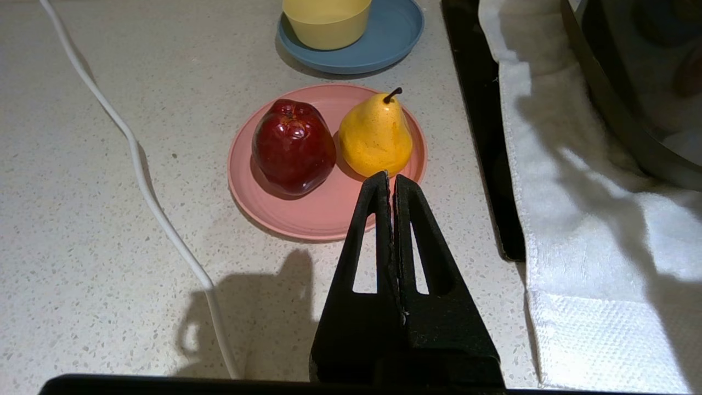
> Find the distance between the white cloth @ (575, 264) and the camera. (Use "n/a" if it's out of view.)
294 millimetres
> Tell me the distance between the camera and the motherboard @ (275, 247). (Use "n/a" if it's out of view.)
n/a
